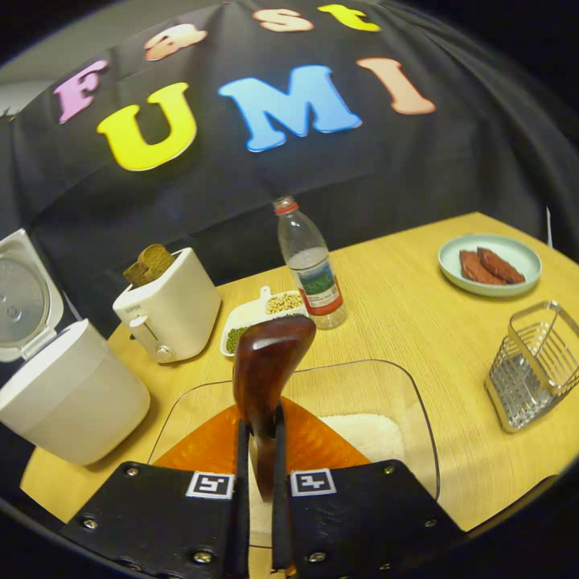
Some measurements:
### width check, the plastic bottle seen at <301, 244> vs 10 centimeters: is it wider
No

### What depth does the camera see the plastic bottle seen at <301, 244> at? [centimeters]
That's 33.5 centimeters.

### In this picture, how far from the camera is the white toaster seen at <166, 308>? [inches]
It's 16.1 inches away.

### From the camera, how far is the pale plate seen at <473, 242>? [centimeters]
Around 40.7 centimeters.

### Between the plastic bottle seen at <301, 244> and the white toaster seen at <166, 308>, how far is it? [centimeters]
Just about 24.4 centimeters.

